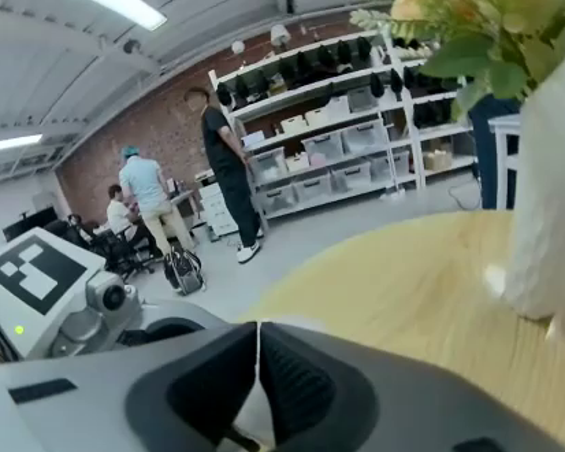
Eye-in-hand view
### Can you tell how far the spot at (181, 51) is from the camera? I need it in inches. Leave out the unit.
91.1

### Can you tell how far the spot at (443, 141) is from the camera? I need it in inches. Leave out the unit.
96.6

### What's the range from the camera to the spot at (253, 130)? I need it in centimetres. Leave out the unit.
263.9

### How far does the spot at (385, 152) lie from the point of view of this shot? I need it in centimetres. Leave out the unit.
220.5

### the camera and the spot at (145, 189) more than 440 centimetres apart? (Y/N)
N

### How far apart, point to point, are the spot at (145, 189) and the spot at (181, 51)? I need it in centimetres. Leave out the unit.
227.3

